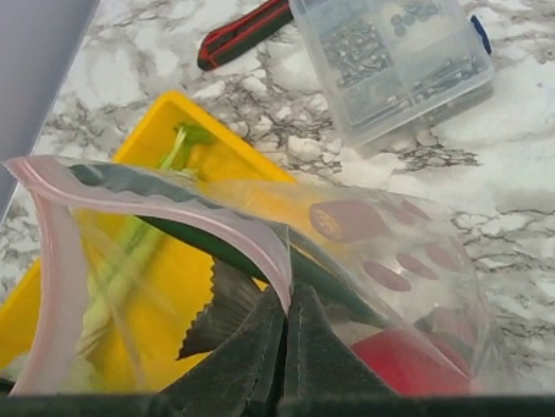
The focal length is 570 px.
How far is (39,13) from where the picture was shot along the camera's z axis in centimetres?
77.3

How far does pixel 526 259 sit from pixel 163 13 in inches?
20.39

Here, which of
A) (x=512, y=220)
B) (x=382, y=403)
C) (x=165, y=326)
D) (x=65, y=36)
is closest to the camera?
(x=382, y=403)

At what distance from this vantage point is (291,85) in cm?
57.3

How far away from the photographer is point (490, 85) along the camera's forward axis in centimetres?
47.2

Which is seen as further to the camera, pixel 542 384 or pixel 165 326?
pixel 165 326

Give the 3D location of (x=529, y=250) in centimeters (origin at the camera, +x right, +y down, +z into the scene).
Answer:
(19.0, 3.1, 41.4)

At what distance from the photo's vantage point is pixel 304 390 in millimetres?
80

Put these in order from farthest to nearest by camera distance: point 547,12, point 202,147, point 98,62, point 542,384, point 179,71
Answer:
1. point 98,62
2. point 179,71
3. point 202,147
4. point 547,12
5. point 542,384

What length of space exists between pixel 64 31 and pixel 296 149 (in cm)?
44.7

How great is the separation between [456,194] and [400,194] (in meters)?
0.047

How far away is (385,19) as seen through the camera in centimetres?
52.3

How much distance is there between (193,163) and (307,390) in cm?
52.7

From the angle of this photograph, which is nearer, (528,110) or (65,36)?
(528,110)

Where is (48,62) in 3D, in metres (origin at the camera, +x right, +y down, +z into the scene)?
(-0.311, -0.198, 0.794)

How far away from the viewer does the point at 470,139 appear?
1.527 ft

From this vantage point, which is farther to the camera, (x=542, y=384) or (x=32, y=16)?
(x=32, y=16)

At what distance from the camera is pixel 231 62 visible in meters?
0.624

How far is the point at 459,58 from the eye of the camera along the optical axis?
0.459 metres

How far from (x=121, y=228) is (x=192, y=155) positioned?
0.103 m

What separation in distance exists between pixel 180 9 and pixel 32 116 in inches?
10.24

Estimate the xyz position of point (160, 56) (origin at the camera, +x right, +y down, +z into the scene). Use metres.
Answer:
(-0.137, -0.178, 0.683)

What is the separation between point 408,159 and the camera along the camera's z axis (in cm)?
48.6
